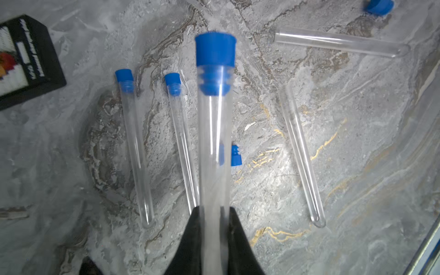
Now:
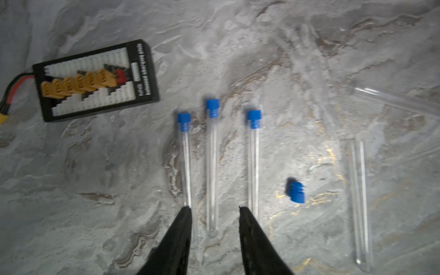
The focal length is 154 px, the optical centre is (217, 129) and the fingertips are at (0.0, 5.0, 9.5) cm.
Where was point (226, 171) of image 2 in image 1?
[156, 149]
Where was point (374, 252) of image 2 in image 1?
[327, 204]
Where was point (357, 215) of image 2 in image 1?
[302, 169]
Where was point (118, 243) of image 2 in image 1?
[41, 263]
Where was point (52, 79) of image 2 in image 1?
out of view
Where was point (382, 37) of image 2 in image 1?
out of view
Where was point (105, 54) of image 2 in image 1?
out of view
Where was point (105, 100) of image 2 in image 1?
out of view
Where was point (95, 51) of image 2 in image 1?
out of view
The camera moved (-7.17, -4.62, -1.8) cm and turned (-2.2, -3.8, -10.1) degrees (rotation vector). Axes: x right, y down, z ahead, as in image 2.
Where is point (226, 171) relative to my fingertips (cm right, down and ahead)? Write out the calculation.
Same point in image 1: (156, 149)
Lens distortion: small
With the camera's turn undone = (156, 149) rotated by (2.2, 3.8, 10.1) degrees = (166, 133)
Parallax in x = 166 − 226 = -60 px
Pixels from centre = 166 − 217 = -51 px
Depth = (focal length × move right − pixels from centre × move ahead) / parallax = (154 × (-7.17) − (-51) × (-1.8)) / (-60) = (-1104.18 − 91.8) / (-60) = -1195.98 / (-60) = 19.9 cm
Right of the camera ≈ 1.3 cm
Down from the camera ≈ 5.0 cm
Offset = (right, down, depth) − fingertips = (1.3, 5.0, 19.9) − (0.0, 5.0, 9.5) = (1.3, 0.0, 10.4) cm
Is that point where the fingertips would close? no
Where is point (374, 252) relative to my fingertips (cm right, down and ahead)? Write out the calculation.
Same point in image 1: (327, 204)
Lens distortion: small
With the camera's turn undone = (327, 204) rotated by (2.2, 3.8, 10.1) degrees = (326, 220)
Parallax in x = 326 − 374 = -48 px
Pixels from centre = 326 − 217 = 109 px
Depth = (focal length × move right − pixels from centre × move ahead) / parallax = (154 × (-7.17) − 109 × (-1.8)) / (-48) = (-1104.18 − (-196.2)) / (-48) = -907.98 / (-48) = 18.9 cm
Right of the camera ≈ 19.3 cm
Down from the camera ≈ 14.1 cm
Offset = (right, down, depth) − fingertips = (19.3, 14.1, 18.9) − (0.0, 5.0, 9.5) = (19.3, 9.1, 9.4) cm
Is that point where the fingertips would close? no
